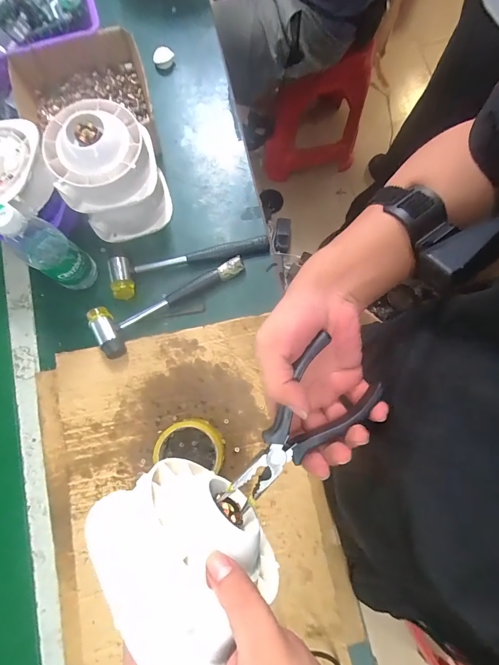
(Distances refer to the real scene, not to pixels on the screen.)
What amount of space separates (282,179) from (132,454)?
1.204 m

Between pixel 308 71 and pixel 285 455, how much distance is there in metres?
1.061

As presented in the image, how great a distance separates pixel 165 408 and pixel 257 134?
3.876 ft

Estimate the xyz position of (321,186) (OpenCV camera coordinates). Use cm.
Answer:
(29.7, -59.9, 139.6)

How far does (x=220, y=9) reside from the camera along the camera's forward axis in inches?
32.77

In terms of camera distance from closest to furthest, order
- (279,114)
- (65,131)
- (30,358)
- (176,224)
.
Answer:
(65,131) < (30,358) < (176,224) < (279,114)

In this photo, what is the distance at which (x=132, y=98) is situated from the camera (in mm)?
601

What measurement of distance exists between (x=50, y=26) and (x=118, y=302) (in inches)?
19.02

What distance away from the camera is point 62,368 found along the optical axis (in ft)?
1.695

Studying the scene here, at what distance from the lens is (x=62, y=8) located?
586 millimetres

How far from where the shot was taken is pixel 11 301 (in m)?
0.548

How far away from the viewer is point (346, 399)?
290 mm

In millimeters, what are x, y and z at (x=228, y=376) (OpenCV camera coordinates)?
(-31, 67, 514)

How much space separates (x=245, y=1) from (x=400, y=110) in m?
0.925

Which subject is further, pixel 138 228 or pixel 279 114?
pixel 279 114

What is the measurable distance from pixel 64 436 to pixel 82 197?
34.4cm

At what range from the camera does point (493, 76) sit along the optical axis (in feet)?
1.874

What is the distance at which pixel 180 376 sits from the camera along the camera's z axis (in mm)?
516

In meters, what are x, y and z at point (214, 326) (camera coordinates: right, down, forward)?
(-0.054, -0.010, 0.527)

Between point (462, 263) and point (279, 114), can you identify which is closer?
point (462, 263)

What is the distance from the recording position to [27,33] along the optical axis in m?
0.575

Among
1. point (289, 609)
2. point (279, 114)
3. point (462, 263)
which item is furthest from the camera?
point (279, 114)
